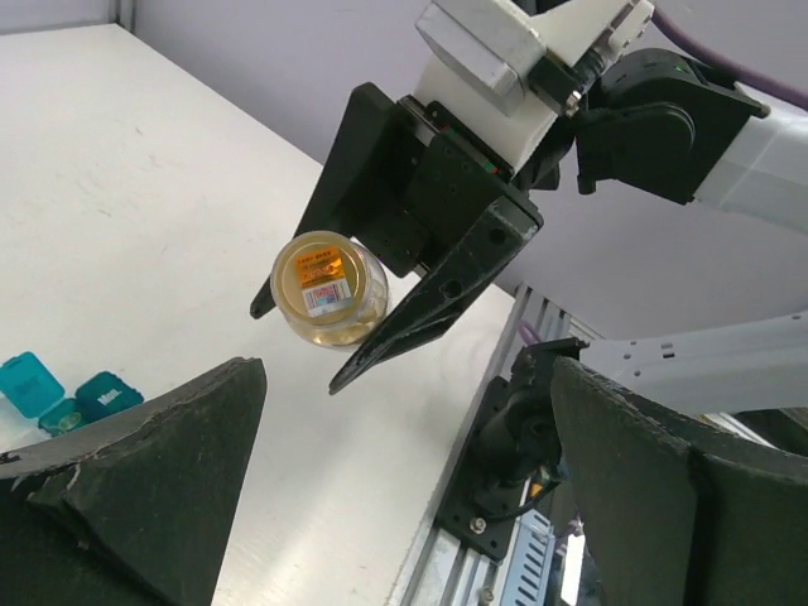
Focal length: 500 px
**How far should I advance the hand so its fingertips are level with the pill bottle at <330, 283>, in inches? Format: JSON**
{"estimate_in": 2.0}

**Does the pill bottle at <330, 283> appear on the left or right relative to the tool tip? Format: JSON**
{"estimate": "left"}

